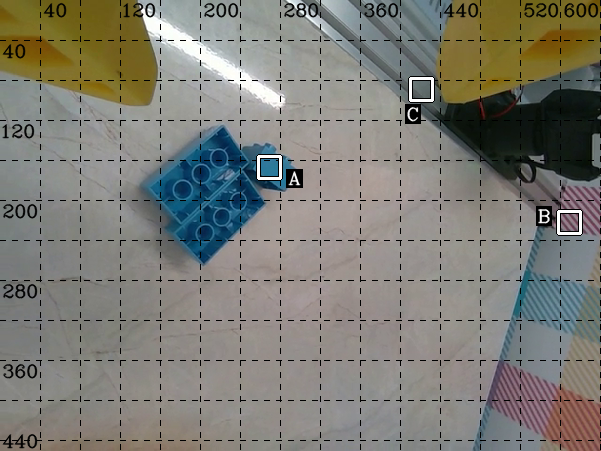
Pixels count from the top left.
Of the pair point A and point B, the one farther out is point B.
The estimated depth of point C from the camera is 39.1 cm.
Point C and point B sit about 46.6 cm from each other.
